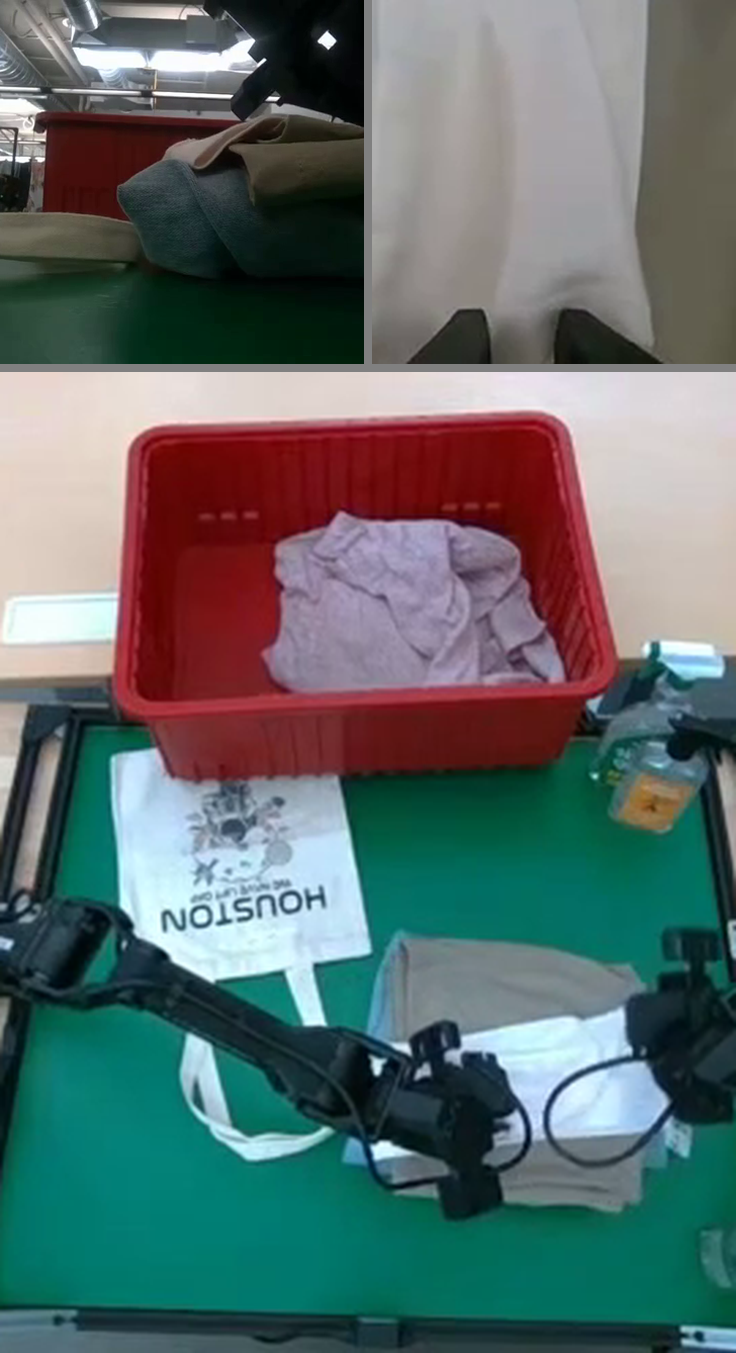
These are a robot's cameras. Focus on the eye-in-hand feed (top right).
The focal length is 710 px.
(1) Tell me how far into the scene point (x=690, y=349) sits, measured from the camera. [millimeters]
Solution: 133 mm.
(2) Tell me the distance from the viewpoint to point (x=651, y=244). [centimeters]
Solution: 13.9 cm.
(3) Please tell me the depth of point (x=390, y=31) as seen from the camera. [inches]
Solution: 5.4 in.
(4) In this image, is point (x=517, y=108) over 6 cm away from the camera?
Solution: Yep.
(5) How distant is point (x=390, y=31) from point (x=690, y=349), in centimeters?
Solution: 8.2 cm.
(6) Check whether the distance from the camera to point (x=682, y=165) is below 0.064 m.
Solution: Nope.
